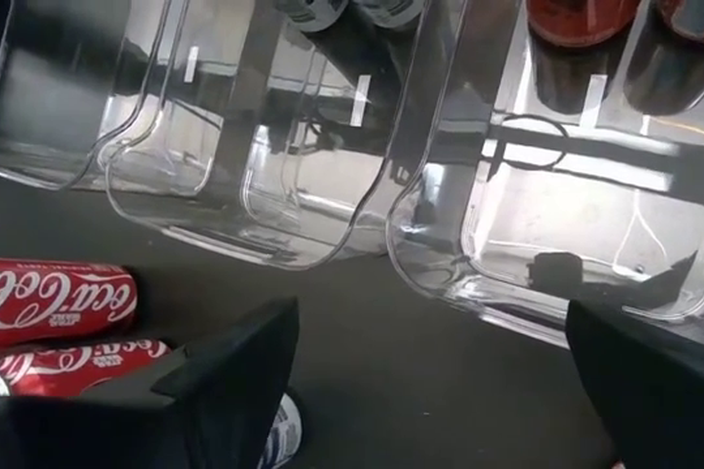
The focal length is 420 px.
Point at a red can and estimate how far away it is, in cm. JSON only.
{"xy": [43, 298], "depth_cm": 30.2}
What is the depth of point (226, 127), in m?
0.358
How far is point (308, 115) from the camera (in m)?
0.331
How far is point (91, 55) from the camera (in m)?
0.428
